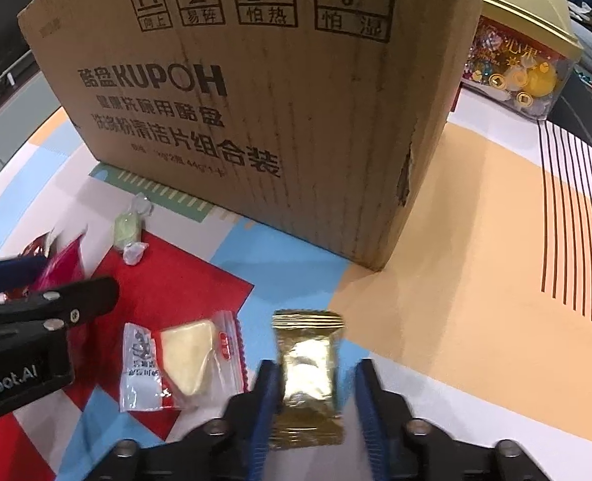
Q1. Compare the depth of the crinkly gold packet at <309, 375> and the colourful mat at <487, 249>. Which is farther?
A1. The colourful mat.

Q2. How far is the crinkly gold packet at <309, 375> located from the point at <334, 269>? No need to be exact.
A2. About 53 millimeters.

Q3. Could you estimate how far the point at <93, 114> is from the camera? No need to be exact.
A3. About 147 millimeters.

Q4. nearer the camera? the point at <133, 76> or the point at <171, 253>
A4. The point at <133, 76>.

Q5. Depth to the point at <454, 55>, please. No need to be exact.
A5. About 56 millimeters.

